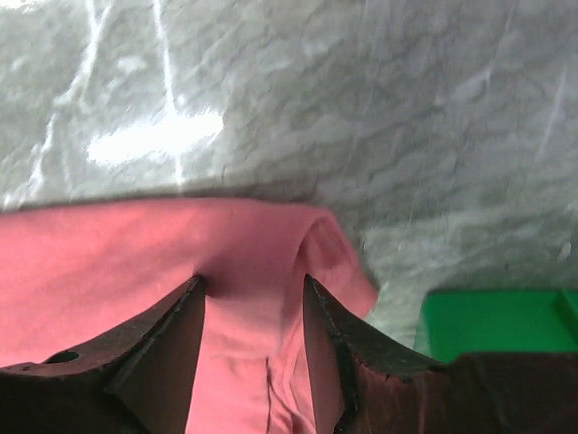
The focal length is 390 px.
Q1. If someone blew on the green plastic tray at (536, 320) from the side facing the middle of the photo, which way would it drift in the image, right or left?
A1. right

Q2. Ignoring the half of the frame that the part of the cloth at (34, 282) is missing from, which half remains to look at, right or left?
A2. left

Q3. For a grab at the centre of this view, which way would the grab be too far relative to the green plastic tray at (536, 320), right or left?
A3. left

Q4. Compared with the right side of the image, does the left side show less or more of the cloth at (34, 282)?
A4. more

